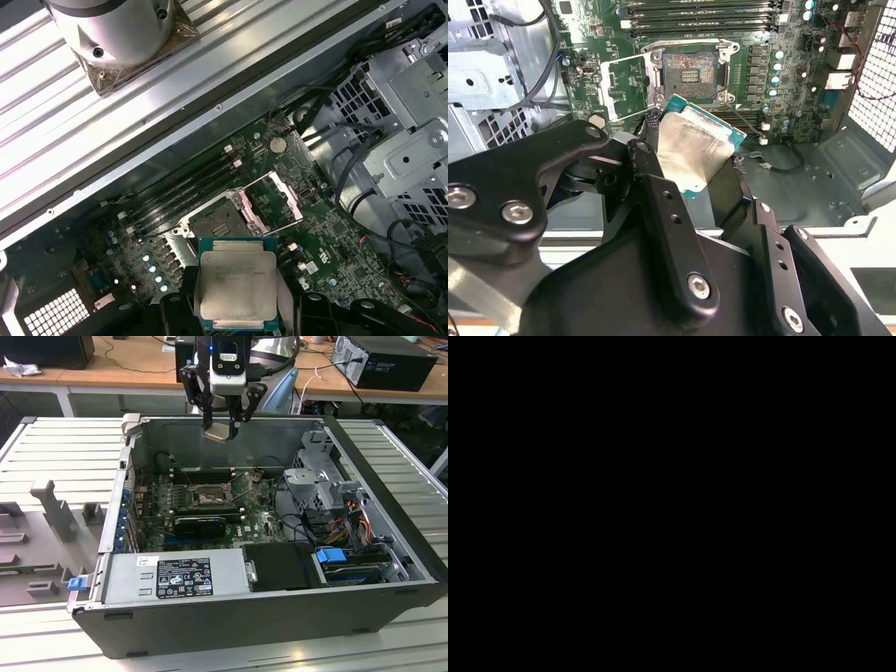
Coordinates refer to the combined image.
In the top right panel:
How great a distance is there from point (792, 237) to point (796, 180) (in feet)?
0.690

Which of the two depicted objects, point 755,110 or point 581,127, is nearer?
point 581,127

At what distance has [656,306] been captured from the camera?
61 mm

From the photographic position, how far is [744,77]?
12.00 inches

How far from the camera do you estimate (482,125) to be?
270mm

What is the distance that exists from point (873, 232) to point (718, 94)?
0.197m

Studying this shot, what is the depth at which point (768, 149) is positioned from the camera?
349 mm

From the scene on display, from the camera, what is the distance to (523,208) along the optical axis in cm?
6.2

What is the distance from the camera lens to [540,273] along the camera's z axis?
0.199ft

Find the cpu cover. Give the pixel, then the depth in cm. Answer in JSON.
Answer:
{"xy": [624, 64], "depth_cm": 30.1}

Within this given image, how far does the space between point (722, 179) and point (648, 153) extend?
0.164ft

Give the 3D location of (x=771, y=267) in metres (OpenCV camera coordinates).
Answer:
(0.029, 0.029, 0.080)

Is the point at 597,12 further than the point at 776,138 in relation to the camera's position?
No

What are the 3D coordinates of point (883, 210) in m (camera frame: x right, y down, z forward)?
(0.169, 0.035, 0.218)

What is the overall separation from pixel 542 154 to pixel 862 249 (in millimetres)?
273

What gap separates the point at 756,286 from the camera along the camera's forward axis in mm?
79

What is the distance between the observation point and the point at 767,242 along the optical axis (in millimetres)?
91

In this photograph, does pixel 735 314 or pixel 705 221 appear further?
pixel 705 221
